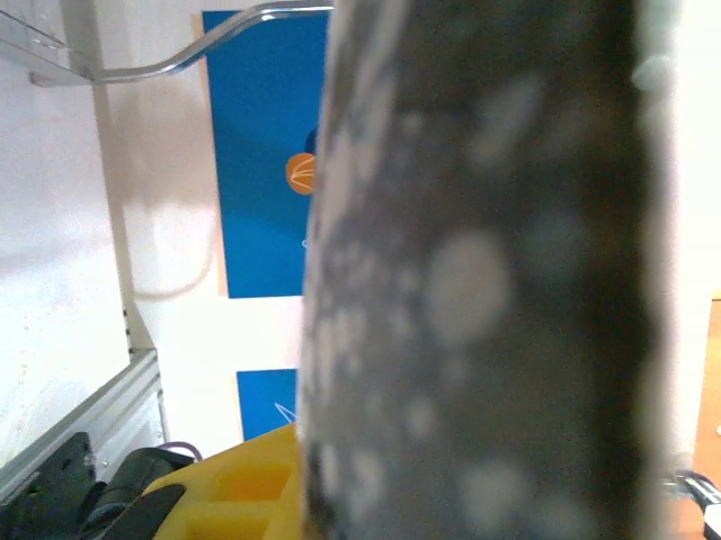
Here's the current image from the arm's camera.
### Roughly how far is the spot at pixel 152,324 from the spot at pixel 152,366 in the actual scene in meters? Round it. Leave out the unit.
0.07

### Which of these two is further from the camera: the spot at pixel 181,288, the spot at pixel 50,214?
spot at pixel 181,288

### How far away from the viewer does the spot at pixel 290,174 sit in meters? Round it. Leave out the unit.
0.66

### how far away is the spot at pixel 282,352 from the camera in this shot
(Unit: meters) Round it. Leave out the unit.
0.72

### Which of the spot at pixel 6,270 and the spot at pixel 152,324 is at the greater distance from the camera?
spot at pixel 152,324

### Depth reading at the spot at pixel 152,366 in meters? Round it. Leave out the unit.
0.69

